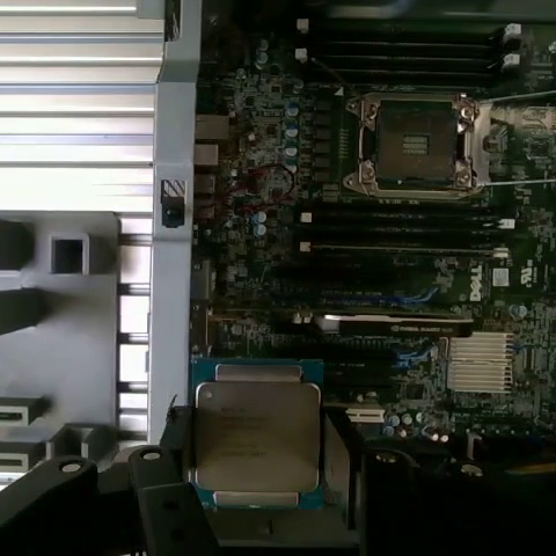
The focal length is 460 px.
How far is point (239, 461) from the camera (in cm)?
15.8
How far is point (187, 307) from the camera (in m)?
0.191
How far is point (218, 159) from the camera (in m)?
0.328
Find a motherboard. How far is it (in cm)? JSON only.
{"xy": [392, 202], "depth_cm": 33.6}
